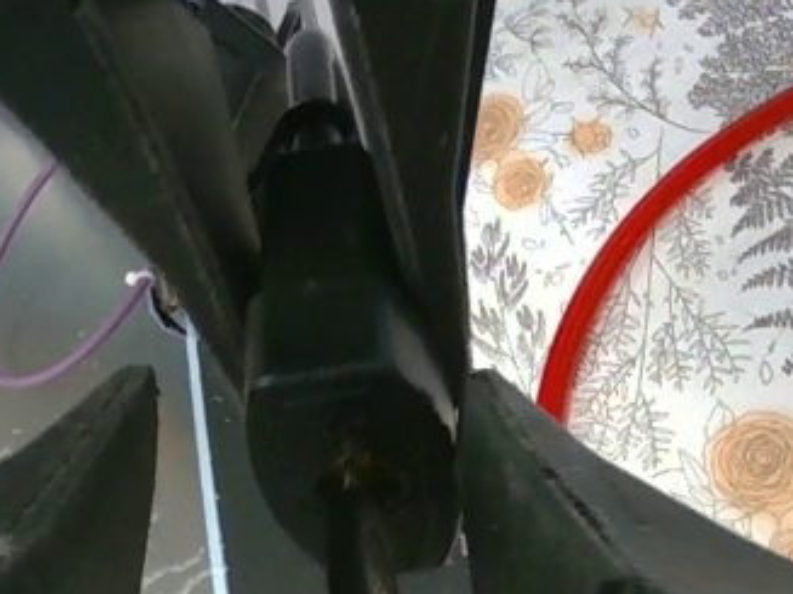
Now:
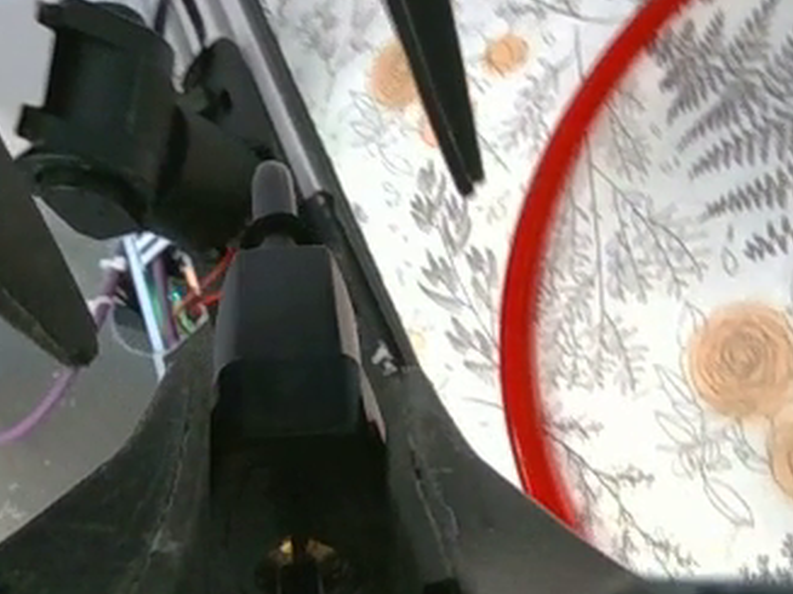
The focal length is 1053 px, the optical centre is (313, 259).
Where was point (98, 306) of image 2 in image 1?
[136, 285]
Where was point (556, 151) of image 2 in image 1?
[622, 236]
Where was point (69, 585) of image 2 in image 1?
on the gripper
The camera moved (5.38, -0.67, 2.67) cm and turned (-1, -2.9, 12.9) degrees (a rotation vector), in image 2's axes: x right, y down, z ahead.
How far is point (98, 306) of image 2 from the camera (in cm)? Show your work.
Same point in image 1: (136, 285)
Lens distortion: small
Without the rotation = (136, 285) rotated by (1, 2.9, -12.9) degrees = (198, 299)
Shift in x = 198 - 98 = 100 px
Pixels from centre = 198 - 313 = -115 px
Depth = (focal length * move right - pixels from centre * move ahead) / shift = (1053 * 5.38 - (-115) * 2.67) / 100 = (5665.14 - (-307.05)) / 100 = 5972.19 / 100 = 59.7 cm
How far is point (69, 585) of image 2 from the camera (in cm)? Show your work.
Same point in image 1: it moves with the camera, so can't triangulate
Depth by eye ≈ 7.4 cm
